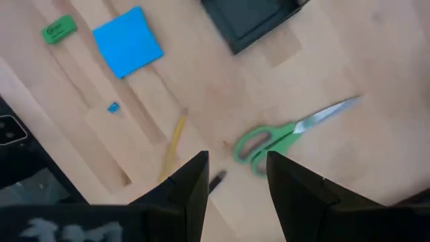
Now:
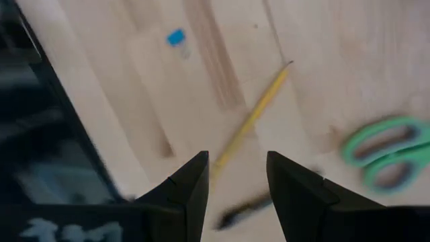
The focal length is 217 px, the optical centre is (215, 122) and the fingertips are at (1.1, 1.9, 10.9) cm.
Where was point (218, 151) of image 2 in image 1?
[158, 172]
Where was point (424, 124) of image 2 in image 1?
[274, 127]
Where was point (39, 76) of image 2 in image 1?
[30, 149]
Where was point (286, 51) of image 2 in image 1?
[181, 102]
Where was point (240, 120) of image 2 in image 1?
[165, 149]
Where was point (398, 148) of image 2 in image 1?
[264, 146]
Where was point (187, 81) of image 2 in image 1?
[127, 131]
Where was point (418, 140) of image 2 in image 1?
[273, 139]
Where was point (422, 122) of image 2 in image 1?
[272, 128]
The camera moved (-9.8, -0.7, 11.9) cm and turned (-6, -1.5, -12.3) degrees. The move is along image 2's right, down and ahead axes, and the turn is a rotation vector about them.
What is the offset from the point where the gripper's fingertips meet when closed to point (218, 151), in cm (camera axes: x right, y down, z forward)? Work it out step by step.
In image 1: (158, 172)
Lens distortion: small
With the camera's turn undone = (158, 172) rotated by (6, 1.5, 12.3) degrees = (158, 136)
Shift in x = 158 − 218 = -60 px
Pixels from centre = 158 − 215 = -57 px
Depth = (focal length × move right − pixels from centre × move ahead) / shift = (217 × (-9.8) − (-57) × 11.9) / (-60) = (-2126.6 − (-678.3)) / (-60) = -1448.3 / (-60) = 24.1 cm
Right of the camera = (x − centre x) × depth / focal length = (218 − 215) × 24.1 / 217 = 0.3 cm
Down from the camera = (y − centre y) × depth / focal length = (151 − 122) × 24.1 / 217 = 3.2 cm
Offset = (right, down, depth) − fingertips = (0.3, 3.2, 24.1) − (1.1, 1.9, 10.9) = (-0.8, 1.3, 13.2) cm
If I closed now, would that point be between the fingertips? no
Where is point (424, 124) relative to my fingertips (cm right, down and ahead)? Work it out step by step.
In image 1: (274, 127)
Lens distortion: small
With the camera's turn undone = (274, 127) rotated by (6, 1.5, 12.3) degrees = (280, 118)
Shift in x = 280 − 424 = -144 px
Pixels from centre = 280 − 215 = 65 px
Depth = (focal length × move right − pixels from centre × move ahead) / shift = (217 × (-9.8) − 65 × 11.9) / (-144) = (-2126.6 − 773.5) / (-144) = -2900.1 / (-144) = 20.1 cm
Right of the camera ≈ 19.6 cm
Down from the camera ≈ 0.2 cm
Offset = (right, down, depth) − fingertips = (19.6, 0.2, 20.1) − (1.1, 1.9, 10.9) = (18.5, -1.7, 9.2) cm
If I closed now, would that point be between the fingertips? no
